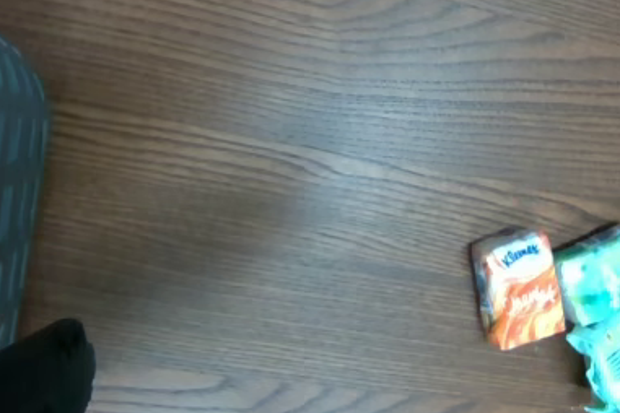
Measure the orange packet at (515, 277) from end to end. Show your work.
Physical size ~ 7.8 cm
Opposite edges: (507, 232), (527, 342)
Apparent size = sqrt((527 - 507)**2 + (342 - 232)**2) = 112 px
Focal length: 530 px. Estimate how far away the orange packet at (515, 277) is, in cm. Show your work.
Depth = focal length * physical size / apparent size = 530 * 7.8 / 112 = 36.9 cm
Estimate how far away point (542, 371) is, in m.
0.40
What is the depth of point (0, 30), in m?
0.32
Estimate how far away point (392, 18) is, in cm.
37.0
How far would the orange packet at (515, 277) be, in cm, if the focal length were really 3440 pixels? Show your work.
Depth = focal length * physical size / apparent size = 3440 * 7.8 / 112 = 239.6 cm
